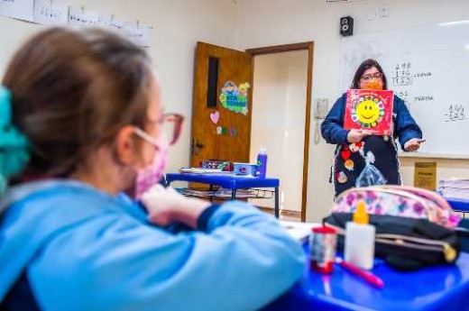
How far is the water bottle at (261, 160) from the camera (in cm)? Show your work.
Opposite edges: (263, 148), (260, 177)
Real span across the view ≈ 22.4 cm
Apparent span = √((263 − 260)² + (177 − 148)²) = 29 px
Focal length ≈ 490 px
Depth = focal length × real span ÷ apparent span = 490 × 22.4 ÷ 29 = 378.5 cm
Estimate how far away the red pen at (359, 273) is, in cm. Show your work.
Opposite edges: (336, 257), (383, 286)
Real span across the view ≈ 9.4 cm
Apparent span = √((383 − 336)² + (286 − 257)²) = 55 px
Depth = focal length × real span ÷ apparent span = 490 × 9.4 ÷ 55 = 83.7 cm
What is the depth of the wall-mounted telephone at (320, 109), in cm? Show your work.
Opposite edges: (322, 98), (320, 119)
Real span across the view ≈ 22.2 cm
Apparent span = √((322 − 320)² + (119 − 98)²) = 21 px
Depth = focal length × real span ÷ apparent span = 490 × 22.2 ÷ 21 = 518.0 cm
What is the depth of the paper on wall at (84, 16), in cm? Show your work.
Opposite edges: (66, 15), (98, 20)
Real span across the view ≈ 29.2 cm
Apparent span = √((98 − 66)² + (20 − 15)²) = 32 px
Depth = focal length × real span ÷ apparent span = 490 × 29.2 ÷ 32 = 447.1 cm
